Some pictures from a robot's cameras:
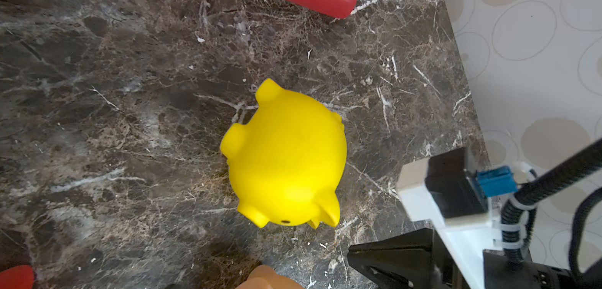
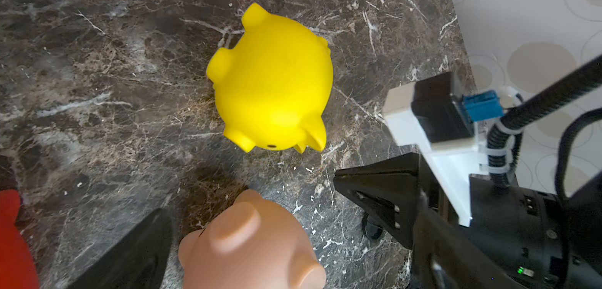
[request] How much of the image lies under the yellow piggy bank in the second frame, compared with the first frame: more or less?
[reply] more
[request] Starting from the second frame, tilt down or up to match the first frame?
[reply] up
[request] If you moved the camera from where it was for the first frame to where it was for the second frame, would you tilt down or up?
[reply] down
